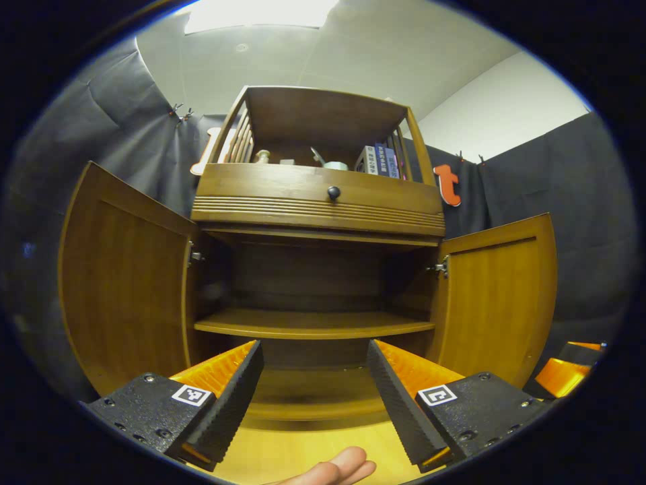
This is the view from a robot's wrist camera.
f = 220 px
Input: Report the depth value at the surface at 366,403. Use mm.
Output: 383 mm
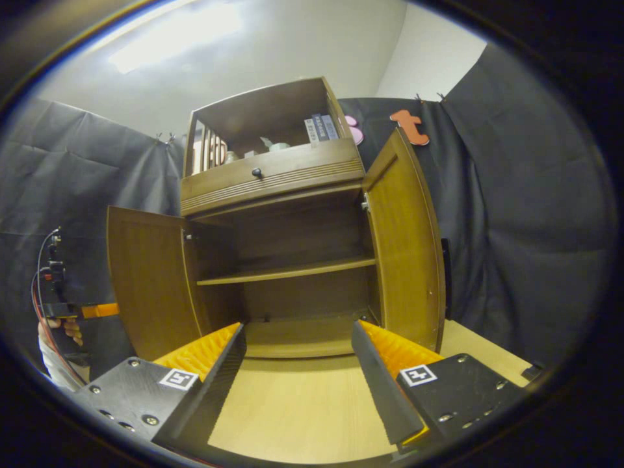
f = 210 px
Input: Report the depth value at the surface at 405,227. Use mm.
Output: 318 mm
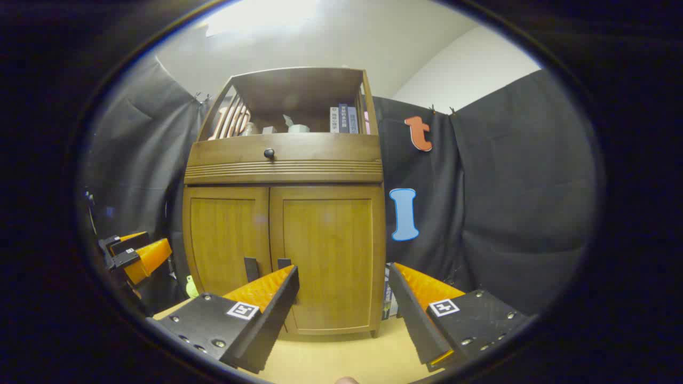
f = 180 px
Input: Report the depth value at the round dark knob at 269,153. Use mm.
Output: 383 mm
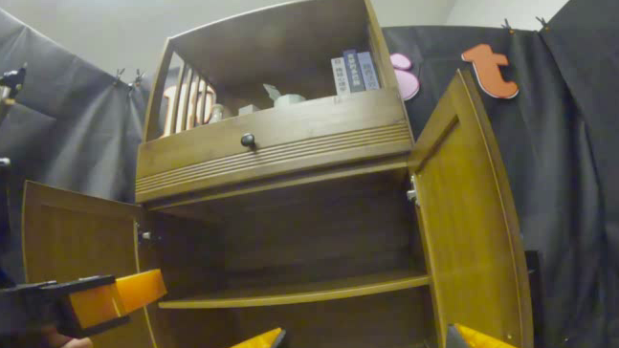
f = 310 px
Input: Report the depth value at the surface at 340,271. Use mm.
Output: 762 mm
